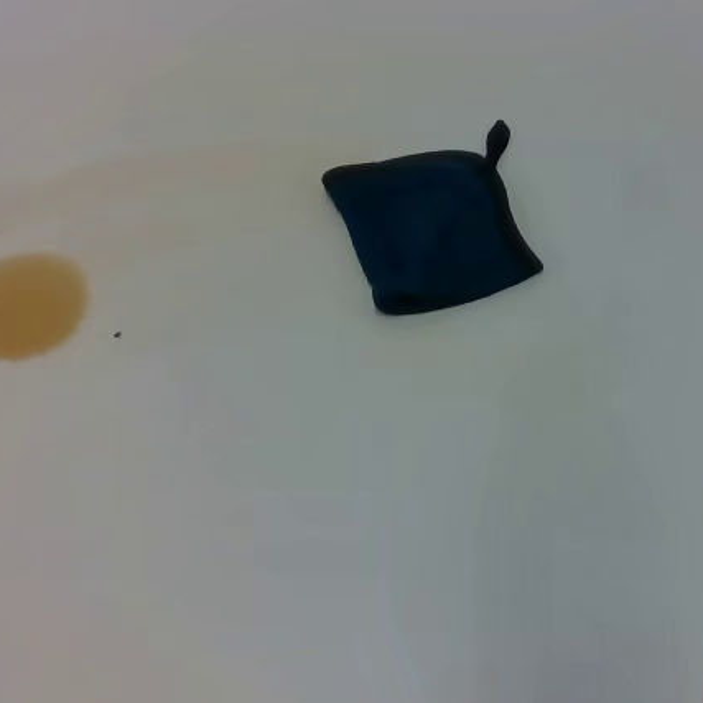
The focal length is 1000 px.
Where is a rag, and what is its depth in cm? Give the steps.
Location: (433, 231)
Edge pixels: (354, 249), (509, 204)
Size in pixels = sqrt((509 - 354)^2 + (249 - 204)^2) = 161 px
Actual size ≈ 10.1 cm
Depth = focal length * actual size / size in pixels = 1000 * 10.1 / 161 = 62.7 cm
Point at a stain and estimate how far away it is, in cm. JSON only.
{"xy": [13, 307], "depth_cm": 59.2}
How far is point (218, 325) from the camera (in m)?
0.58
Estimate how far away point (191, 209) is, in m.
0.63
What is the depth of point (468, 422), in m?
0.55
